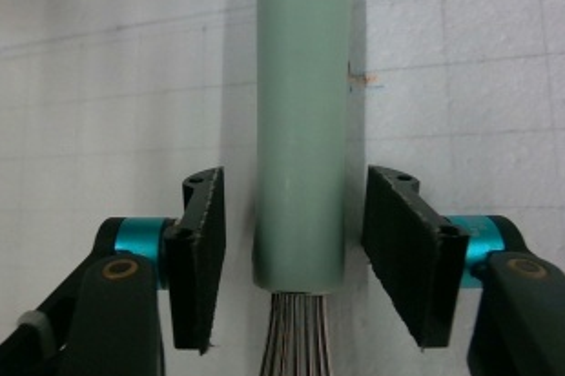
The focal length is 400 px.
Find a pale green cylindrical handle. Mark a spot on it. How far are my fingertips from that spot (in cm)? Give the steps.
Where the fingertips would meet: at (286, 206), depth ≈ 11.2 cm
Pale green cylindrical handle: at (305, 8), depth ≈ 8.6 cm
Forward = object depth − fingertip depth = 8.6 − 11.2 = -2.6 cm
Right of the fingertips ≈ 0.2 cm
Down from the fingertips ≈ -4.5 cm
Straight-line distance = √(forward² + right² + down²) = √((-2.6)² + 0.2² + (-4.5)²) = 5.2 cm
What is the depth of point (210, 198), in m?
0.081
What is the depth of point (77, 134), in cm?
14.0
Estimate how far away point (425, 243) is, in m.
0.064
